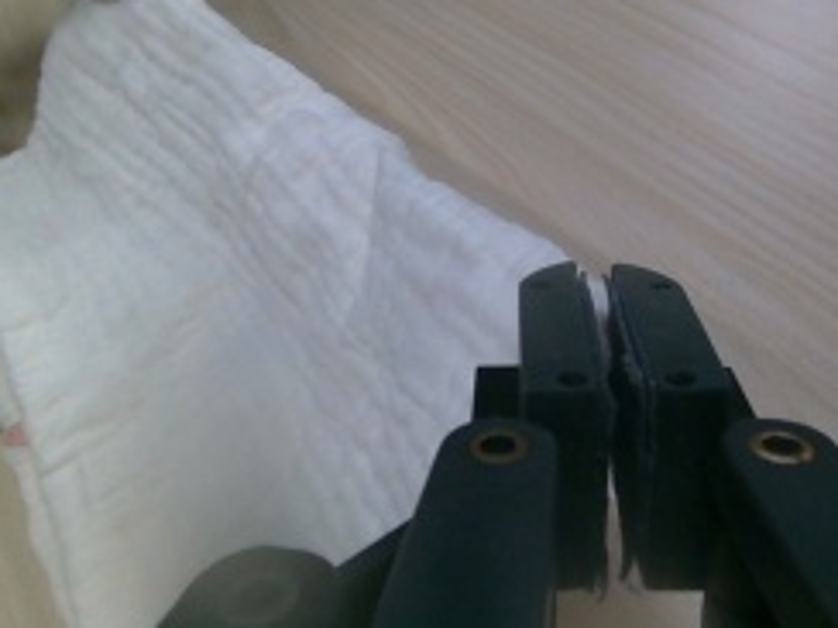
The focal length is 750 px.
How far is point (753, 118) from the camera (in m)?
0.232
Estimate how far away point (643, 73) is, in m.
0.257
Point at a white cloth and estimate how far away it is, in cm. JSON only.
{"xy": [218, 296], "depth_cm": 21.7}
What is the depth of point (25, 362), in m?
0.215
